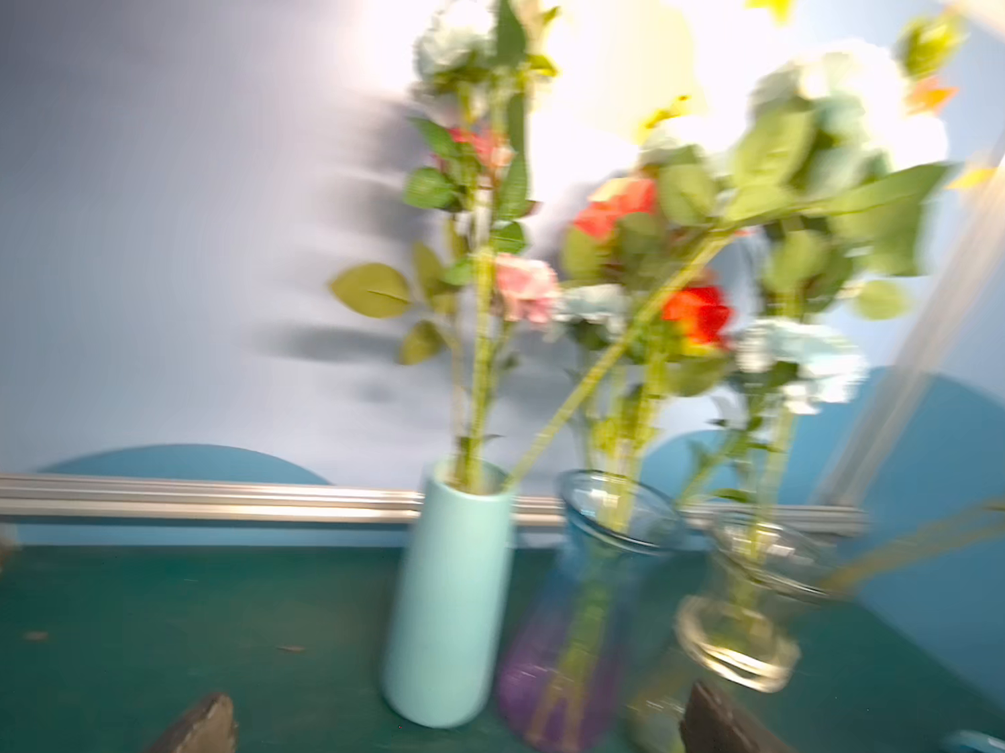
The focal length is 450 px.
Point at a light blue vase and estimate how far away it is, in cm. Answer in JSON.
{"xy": [455, 568], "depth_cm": 32.1}
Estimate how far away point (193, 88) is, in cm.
38.1
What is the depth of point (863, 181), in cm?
26.2
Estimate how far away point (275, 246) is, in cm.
44.1
